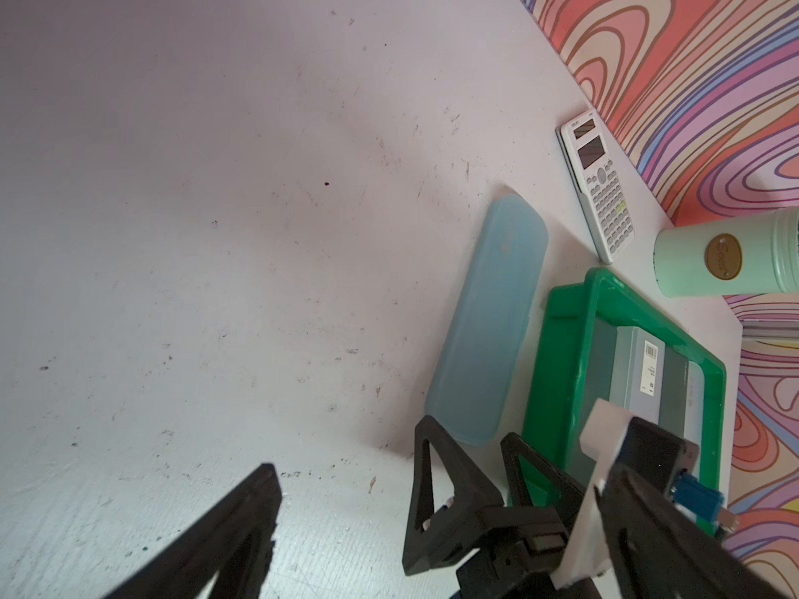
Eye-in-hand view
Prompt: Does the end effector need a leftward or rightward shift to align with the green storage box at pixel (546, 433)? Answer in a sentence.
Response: With respect to the fingers, the green storage box at pixel (546, 433) is located on the right.

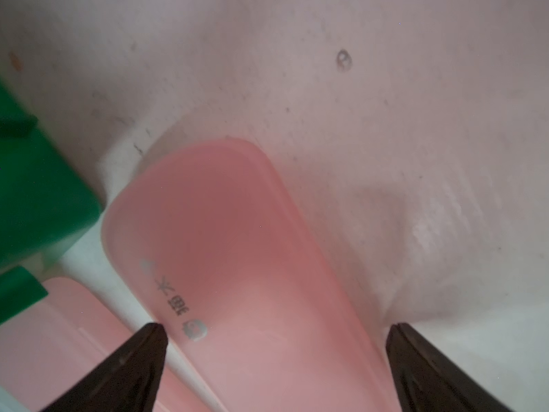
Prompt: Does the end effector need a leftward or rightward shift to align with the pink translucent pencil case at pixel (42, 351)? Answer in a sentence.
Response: With respect to the fingers, the pink translucent pencil case at pixel (42, 351) is located on the left.

